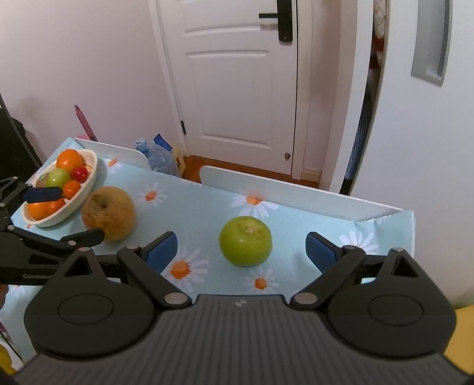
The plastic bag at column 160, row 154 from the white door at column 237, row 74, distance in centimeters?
About 57.1 centimetres.

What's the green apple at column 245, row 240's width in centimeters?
About 5.2 centimetres.

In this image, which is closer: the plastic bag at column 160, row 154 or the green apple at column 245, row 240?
The green apple.

